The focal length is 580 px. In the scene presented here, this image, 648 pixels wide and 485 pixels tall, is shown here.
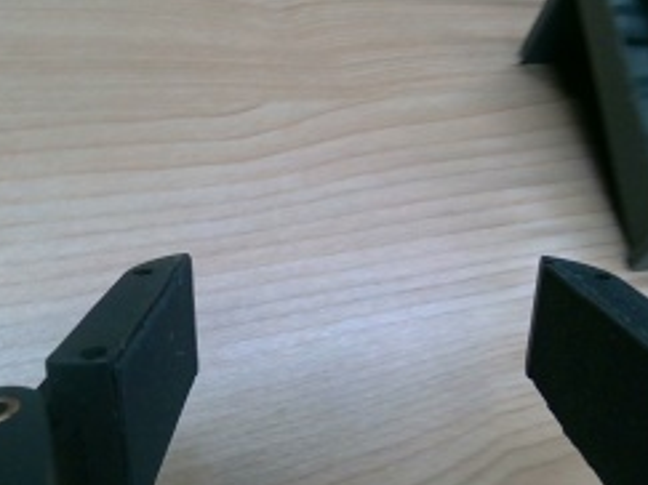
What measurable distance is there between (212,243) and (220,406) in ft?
0.144

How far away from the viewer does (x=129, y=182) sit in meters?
0.158

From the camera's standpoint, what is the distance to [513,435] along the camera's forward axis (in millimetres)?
139

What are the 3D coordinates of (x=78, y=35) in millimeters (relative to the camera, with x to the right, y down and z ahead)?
(-78, -65, 183)

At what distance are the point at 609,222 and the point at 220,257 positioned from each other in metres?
0.123

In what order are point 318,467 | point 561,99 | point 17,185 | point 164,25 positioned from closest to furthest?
point 318,467, point 17,185, point 164,25, point 561,99

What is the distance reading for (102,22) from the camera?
0.189m

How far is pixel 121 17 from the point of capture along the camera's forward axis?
19.2 centimetres

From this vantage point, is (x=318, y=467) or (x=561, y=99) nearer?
(x=318, y=467)

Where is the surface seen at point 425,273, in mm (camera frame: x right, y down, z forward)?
(28, 9, 161)

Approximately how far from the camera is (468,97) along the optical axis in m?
0.206

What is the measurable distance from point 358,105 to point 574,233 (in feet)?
0.260

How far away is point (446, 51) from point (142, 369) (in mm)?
181

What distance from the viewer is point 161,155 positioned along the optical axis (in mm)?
165

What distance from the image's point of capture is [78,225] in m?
0.147

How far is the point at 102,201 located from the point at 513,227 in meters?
0.119

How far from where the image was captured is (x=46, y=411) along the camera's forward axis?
0.215 ft

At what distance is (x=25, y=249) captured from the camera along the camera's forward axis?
14.1 centimetres

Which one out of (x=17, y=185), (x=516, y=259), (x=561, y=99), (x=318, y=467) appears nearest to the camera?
(x=318, y=467)

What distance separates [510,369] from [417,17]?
5.63 inches

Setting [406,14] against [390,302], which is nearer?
[390,302]

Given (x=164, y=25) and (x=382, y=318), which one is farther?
(x=164, y=25)

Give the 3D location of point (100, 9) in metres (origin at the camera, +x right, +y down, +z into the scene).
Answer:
(-0.074, -0.077, 0.192)
